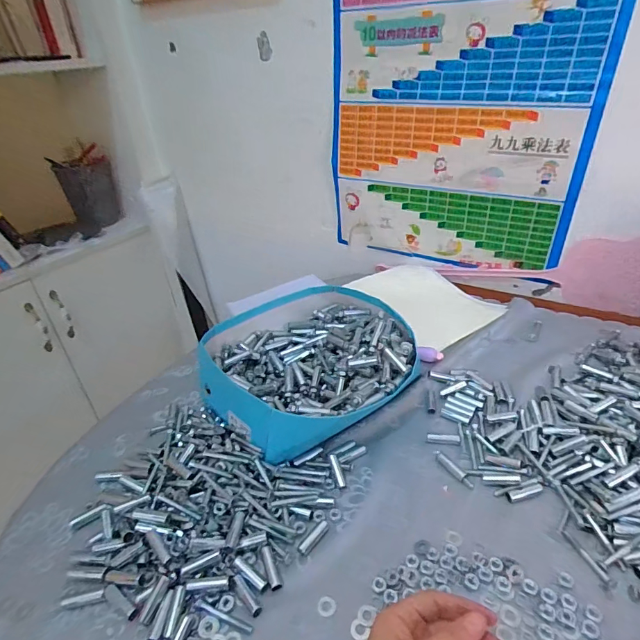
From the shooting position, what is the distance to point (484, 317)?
0.774 m

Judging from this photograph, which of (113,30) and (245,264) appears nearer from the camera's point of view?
(113,30)

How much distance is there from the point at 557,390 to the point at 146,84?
1.164 metres

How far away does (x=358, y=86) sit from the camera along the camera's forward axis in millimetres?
800

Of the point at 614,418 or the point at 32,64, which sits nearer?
the point at 614,418

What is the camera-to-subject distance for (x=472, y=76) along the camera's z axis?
0.695 m

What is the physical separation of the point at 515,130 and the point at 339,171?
349 mm

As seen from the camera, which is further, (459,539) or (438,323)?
(438,323)

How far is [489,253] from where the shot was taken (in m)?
0.825

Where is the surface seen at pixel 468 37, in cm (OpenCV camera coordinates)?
(23.7, -45.1, 66.9)

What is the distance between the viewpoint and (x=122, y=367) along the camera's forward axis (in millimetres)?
1386

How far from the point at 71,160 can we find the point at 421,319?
3.608ft

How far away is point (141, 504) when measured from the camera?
1.514 ft

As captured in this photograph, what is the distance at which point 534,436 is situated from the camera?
50.8 centimetres

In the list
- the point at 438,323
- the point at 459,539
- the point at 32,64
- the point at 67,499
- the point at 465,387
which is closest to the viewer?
the point at 459,539

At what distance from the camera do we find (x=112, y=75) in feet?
3.428

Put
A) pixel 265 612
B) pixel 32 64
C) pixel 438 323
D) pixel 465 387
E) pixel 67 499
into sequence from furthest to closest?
pixel 32 64 > pixel 438 323 > pixel 465 387 > pixel 67 499 > pixel 265 612

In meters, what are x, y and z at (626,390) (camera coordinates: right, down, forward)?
(0.399, 0.092, 0.544)

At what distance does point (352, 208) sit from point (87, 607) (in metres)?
0.797

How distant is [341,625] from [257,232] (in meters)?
1.139

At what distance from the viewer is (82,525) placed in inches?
18.22

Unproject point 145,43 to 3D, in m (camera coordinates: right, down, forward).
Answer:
(-0.433, -0.685, 1.037)

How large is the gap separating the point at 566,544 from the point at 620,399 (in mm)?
211
